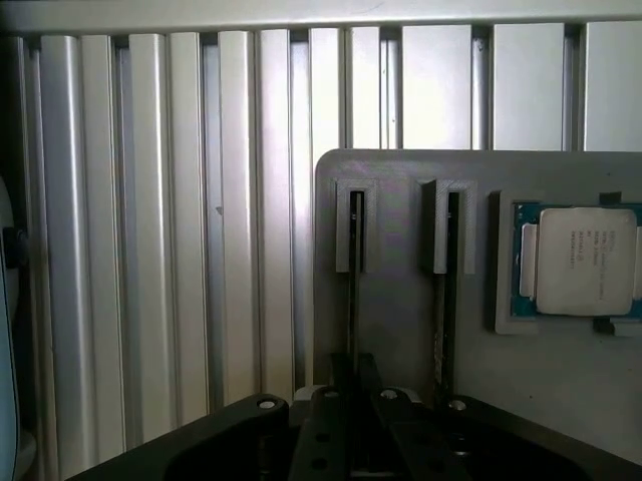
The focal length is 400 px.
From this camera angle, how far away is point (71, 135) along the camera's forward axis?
177 mm

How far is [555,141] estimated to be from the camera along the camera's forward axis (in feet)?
0.559

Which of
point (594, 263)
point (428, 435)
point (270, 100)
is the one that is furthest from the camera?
point (270, 100)

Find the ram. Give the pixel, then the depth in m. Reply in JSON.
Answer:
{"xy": [354, 292], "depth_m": 0.160}

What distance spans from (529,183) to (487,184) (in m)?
0.018

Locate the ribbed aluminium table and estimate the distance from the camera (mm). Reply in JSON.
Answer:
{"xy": [150, 252], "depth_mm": 179}

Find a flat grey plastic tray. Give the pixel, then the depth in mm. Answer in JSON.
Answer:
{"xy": [402, 330], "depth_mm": 170}

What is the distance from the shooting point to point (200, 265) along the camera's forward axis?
18.0cm

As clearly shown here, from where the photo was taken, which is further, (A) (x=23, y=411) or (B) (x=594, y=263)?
(A) (x=23, y=411)

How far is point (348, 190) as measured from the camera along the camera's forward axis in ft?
0.484

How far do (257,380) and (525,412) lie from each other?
4.69 inches

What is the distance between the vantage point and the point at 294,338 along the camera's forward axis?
0.180 metres

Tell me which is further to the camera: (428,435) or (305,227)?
(305,227)

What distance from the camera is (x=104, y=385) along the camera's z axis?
18.3 centimetres

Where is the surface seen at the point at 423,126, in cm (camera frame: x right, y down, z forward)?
(4.5, -5.2, 17.2)

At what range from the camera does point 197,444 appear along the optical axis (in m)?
0.082

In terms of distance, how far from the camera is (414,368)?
0.171 m

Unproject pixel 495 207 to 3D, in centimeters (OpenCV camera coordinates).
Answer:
(7.2, -1.5, 16.2)

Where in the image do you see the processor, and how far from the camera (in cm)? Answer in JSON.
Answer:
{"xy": [581, 261], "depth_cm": 15.3}

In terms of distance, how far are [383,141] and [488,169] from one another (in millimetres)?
46

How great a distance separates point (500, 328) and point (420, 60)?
118 mm
